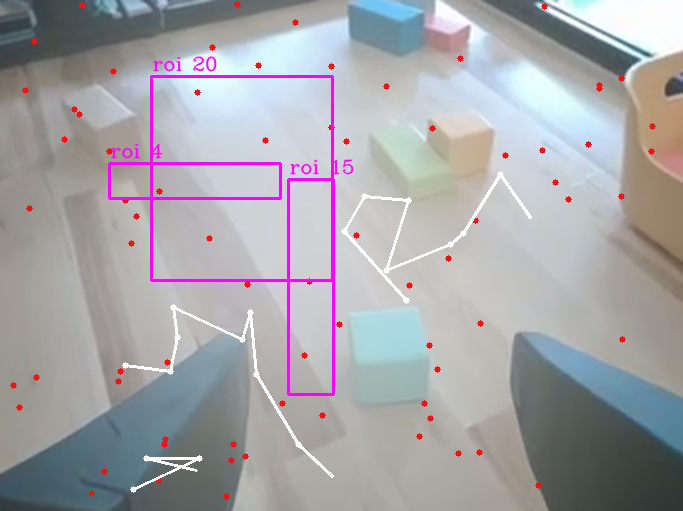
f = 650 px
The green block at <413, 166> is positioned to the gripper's right.
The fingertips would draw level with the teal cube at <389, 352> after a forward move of 0.133 m.
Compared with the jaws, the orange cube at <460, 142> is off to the right.
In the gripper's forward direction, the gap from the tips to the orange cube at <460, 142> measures 0.282 m.
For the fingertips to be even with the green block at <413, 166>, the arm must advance 0.280 m.
